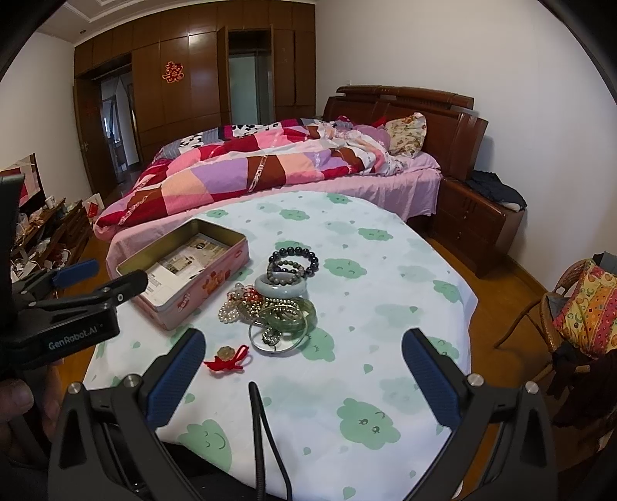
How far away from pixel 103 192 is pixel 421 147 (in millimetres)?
4047

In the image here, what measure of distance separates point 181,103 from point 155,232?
2.682 metres

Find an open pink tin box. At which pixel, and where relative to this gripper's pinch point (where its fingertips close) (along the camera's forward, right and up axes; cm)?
[185, 266], offset (25.8, -20.8, 3.1)

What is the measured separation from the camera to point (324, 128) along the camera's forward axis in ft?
5.116

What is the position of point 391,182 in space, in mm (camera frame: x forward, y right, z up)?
(1185, 499, 444)

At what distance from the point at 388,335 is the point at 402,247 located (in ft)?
0.663

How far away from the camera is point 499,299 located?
1.041 meters

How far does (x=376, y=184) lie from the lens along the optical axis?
1.160 m

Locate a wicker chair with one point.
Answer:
[547,316]

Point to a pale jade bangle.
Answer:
[281,290]

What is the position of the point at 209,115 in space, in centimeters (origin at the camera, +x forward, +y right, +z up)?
(259.6, -125.0, 201.5)

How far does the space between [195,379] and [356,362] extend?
186mm

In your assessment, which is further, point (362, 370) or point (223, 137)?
point (223, 137)

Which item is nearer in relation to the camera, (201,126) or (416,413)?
(416,413)

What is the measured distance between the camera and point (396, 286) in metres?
0.342

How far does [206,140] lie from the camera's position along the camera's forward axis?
5.566ft

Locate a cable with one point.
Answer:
(258, 443)

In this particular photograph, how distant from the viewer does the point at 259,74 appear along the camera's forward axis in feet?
9.457

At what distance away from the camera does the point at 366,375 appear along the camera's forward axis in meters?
0.230

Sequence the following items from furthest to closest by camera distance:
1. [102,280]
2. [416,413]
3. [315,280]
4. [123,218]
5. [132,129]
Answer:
[132,129], [102,280], [123,218], [315,280], [416,413]

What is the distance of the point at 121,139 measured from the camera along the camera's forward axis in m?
3.151

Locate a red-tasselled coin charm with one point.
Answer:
[228,356]
